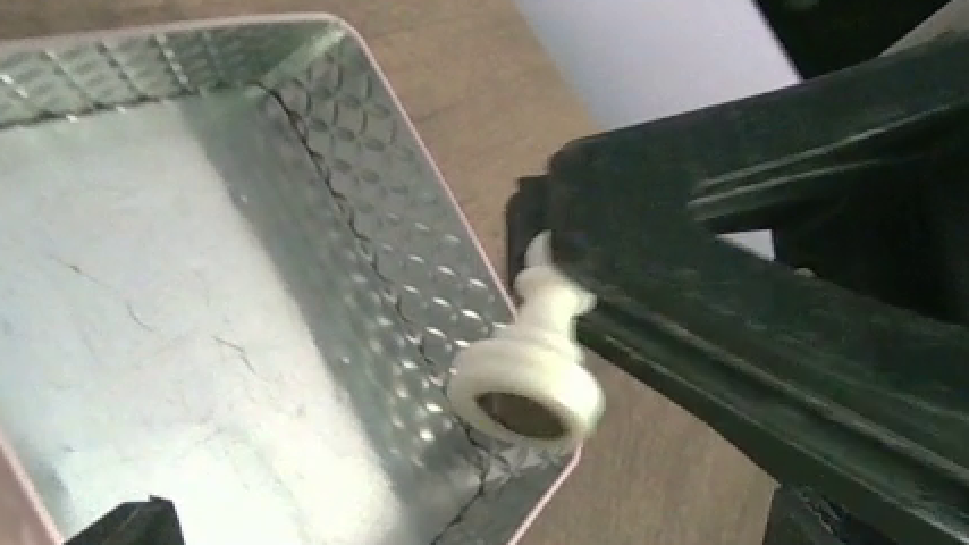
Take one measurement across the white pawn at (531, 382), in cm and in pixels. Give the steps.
Physical size ≈ 1.9 cm
Endpoints: (495, 438), (590, 293)
Size in the image = sqrt((590 - 495)^2 + (438 - 293)^2) = 173 px
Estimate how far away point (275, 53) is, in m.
0.305
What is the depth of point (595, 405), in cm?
9.0
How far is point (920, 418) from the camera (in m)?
0.096
